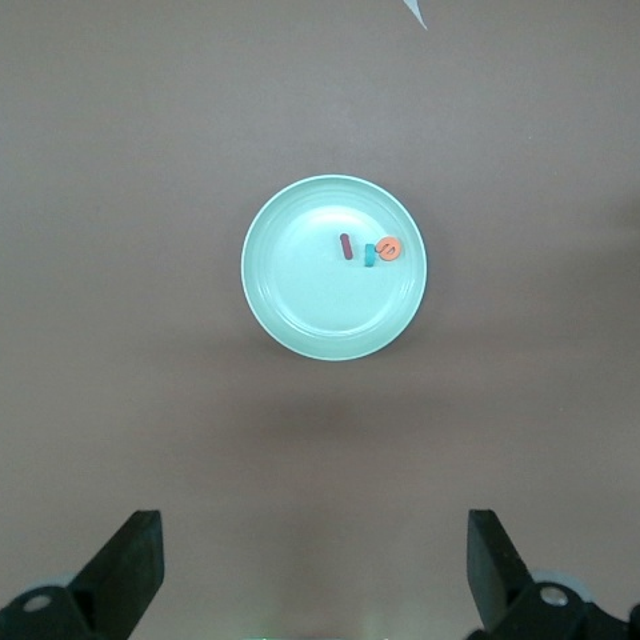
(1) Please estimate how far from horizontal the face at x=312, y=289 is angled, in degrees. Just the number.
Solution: 1
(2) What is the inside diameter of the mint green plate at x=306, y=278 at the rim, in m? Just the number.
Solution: 0.186
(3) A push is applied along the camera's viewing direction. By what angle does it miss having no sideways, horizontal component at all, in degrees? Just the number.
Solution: 11
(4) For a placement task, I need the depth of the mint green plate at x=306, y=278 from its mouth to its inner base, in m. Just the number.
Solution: 0.017
